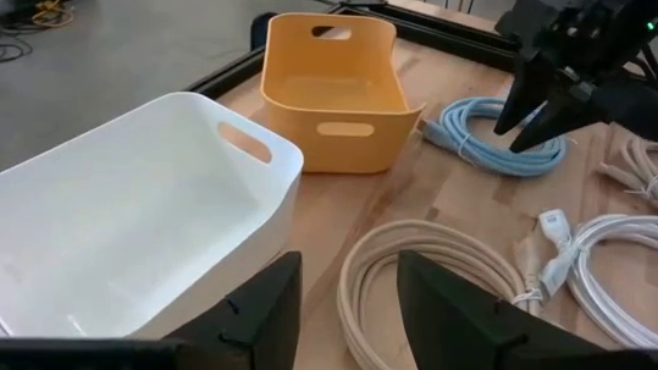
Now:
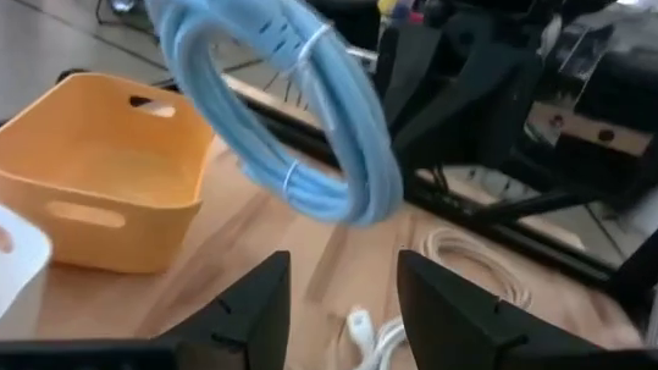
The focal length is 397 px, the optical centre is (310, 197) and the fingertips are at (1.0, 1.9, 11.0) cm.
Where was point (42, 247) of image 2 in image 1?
[298, 157]
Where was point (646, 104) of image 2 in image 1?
out of view
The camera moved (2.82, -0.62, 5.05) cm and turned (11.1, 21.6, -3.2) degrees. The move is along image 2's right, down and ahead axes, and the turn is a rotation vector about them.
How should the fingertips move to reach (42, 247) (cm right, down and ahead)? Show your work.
Same point in image 1: (298, 157)
Lens distortion: small
With the camera's turn undone = (298, 157) rotated by (-11.1, -21.6, 3.2) degrees = (139, 230)
Parallax in x = 139 − 42 = 97 px
Pixels from centre = 139 − 310 = -171 px
Depth = (focal length × move right − pixels from centre × move ahead) ÷ parallax = (397 × 2.82 − (-171) × 5.05) ÷ 97 = (1119.54 − (-863.55)) ÷ 97 = 1983.09 ÷ 97 = 20.4 cm
Right of the camera ≈ -14.0 cm
Down from the camera ≈ 2.6 cm
Offset = (right, down, depth) − fingertips = (-14.0, 2.6, 20.4) − (1.0, 1.9, 11.0) = (-15.0, 0.7, 9.4) cm
Between the fingers? no
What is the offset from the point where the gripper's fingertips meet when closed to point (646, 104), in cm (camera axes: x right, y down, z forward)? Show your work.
Same point in image 1: out of view, so can't triangulate
Depth by eye ≈ 15.8 cm
Right of the camera ≈ 13.6 cm
Down from the camera ≈ -3.7 cm
Offset = (right, down, depth) − fingertips = (13.6, -3.7, 15.8) − (1.0, 1.9, 11.0) = (12.6, -5.6, 4.8) cm
Between the fingers? no
